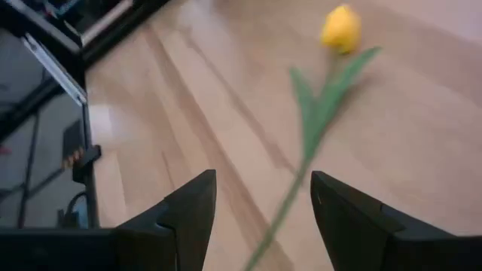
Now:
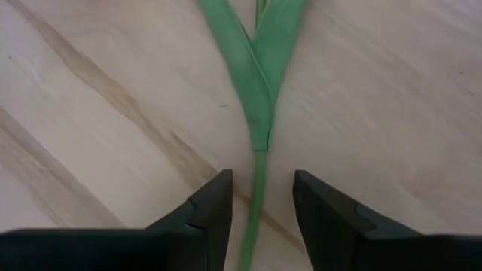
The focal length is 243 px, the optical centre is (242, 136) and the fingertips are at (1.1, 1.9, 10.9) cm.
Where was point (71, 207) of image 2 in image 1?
[223, 164]
